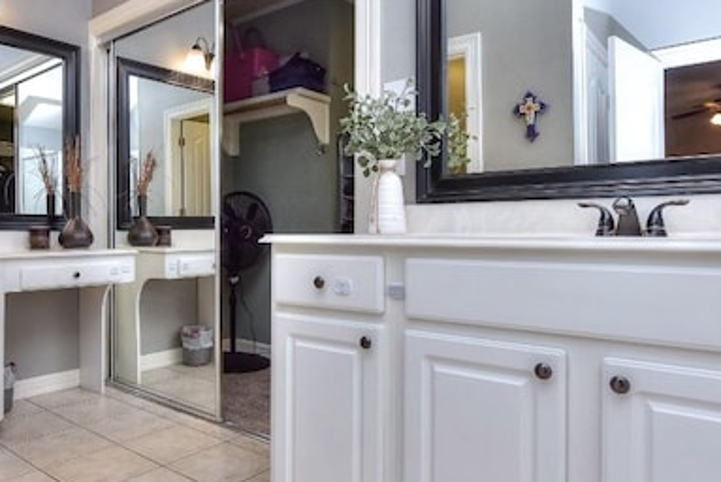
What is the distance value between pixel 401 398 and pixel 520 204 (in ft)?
2.25

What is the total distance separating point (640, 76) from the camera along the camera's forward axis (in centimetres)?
152

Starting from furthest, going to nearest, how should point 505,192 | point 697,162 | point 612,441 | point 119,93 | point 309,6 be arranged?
1. point 309,6
2. point 119,93
3. point 505,192
4. point 697,162
5. point 612,441

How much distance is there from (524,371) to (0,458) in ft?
7.01

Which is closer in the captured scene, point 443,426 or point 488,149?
point 443,426

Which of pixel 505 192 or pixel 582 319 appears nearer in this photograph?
pixel 582 319

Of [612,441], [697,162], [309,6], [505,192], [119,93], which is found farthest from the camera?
[309,6]

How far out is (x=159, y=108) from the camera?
9.97 feet

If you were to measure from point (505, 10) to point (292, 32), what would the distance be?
250 cm

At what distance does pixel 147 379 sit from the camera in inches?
121

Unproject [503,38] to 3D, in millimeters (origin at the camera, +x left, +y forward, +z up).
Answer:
(-426, 1734, 616)

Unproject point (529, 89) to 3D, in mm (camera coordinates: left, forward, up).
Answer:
(-490, 1693, 448)

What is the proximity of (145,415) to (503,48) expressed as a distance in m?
2.32

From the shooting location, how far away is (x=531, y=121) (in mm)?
1678

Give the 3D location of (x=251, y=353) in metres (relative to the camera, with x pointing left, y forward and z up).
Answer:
(0.80, 3.97, -0.81)

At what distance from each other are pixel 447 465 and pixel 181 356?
231cm

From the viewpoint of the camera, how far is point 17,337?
9.36 feet

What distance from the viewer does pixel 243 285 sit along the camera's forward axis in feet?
13.3

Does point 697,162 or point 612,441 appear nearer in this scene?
point 612,441

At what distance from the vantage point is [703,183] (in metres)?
1.41

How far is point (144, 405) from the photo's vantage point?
9.39 feet

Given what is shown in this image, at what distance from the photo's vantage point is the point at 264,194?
413 centimetres

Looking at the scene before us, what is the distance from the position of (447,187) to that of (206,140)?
5.20ft
